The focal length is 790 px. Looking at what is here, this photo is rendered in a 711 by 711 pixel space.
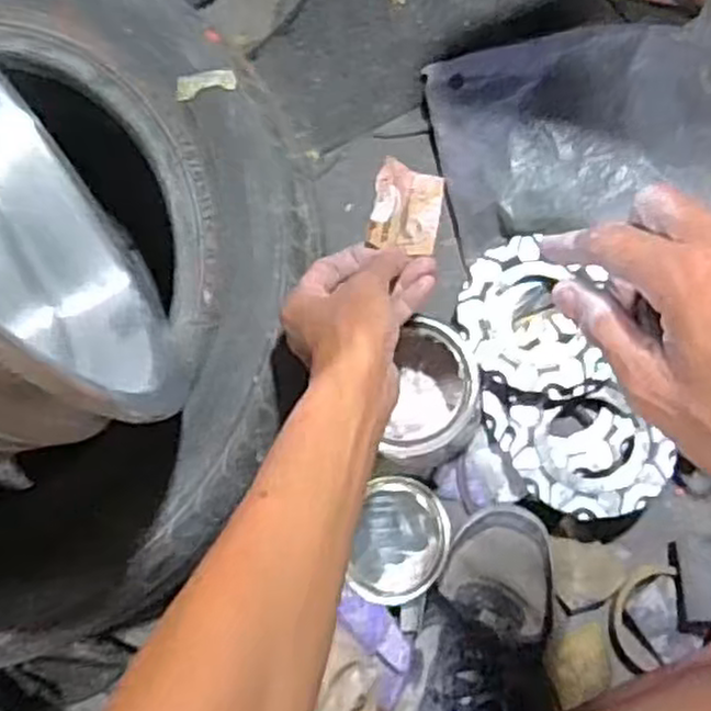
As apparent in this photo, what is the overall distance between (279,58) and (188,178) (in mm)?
231

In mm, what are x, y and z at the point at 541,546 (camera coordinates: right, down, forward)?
(152, 152, 635)

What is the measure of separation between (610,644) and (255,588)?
1.358 feet

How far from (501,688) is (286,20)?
61.9 centimetres

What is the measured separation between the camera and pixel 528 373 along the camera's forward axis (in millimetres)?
653

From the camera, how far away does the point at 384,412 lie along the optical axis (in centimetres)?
45.2

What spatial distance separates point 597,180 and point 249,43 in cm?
35.8

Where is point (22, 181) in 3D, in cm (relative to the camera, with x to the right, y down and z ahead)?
(-24.8, -13.4, 62.1)

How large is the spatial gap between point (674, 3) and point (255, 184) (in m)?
0.447

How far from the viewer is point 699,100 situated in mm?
613

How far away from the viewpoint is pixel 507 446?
0.666 meters

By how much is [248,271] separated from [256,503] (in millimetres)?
221

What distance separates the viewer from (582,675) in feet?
2.123

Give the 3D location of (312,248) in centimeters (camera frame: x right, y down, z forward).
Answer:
(-2.9, -8.0, 58.4)

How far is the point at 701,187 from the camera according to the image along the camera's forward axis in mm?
608

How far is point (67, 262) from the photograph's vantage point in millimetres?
619

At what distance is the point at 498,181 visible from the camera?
67.5cm

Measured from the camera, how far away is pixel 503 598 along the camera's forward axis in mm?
622
